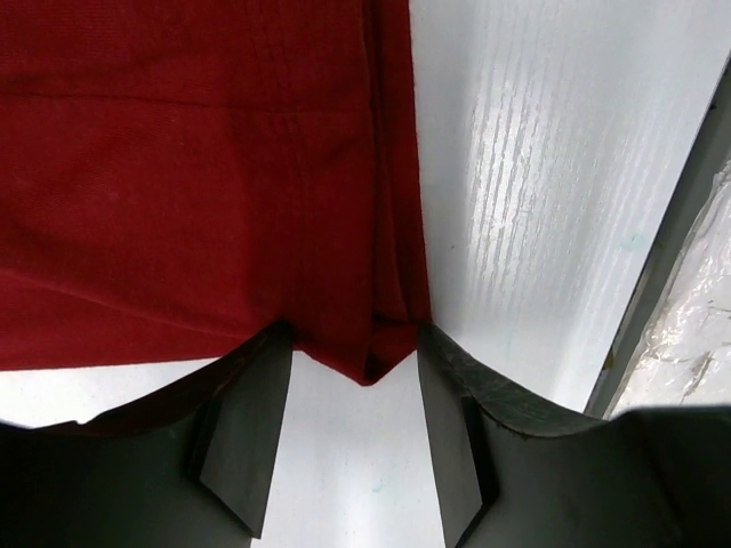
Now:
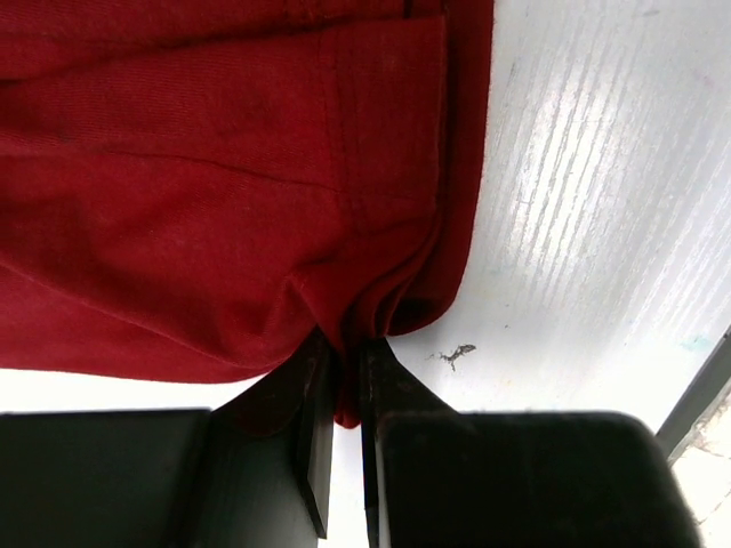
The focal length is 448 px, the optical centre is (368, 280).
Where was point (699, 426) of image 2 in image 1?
[648, 333]
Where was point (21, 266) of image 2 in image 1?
out of view
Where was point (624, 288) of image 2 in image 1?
[560, 189]
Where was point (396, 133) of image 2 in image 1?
[317, 33]
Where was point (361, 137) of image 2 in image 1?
[281, 41]
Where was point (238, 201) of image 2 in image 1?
[157, 130]
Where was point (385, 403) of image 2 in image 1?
on the gripper
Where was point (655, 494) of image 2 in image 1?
on the gripper
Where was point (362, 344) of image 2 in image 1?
on the gripper
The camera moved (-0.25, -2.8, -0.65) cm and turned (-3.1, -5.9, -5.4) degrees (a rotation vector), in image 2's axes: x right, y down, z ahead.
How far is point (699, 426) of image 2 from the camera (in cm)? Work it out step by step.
Match in image 1: (648, 333)
Lens distortion: small
Without the rotation = (648, 333) rotated by (3.1, 5.9, 5.4) degrees = (709, 342)
Parallax in y = 342 - 426 = -84 px
Pixels from centre = 342 - 280 = 62 px
Depth = (focal length · move down - pixels from centre · move ahead) / parallax = (448 · (-2.8) - 62 · (-0.65)) / (-84) = (-1254.4 - (-40.3)) / (-84) = -1214.1 / (-84) = 14.5 cm
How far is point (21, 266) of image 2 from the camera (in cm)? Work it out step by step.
Match in image 1: out of view, so can't triangulate
Depth ≈ 14.4 cm
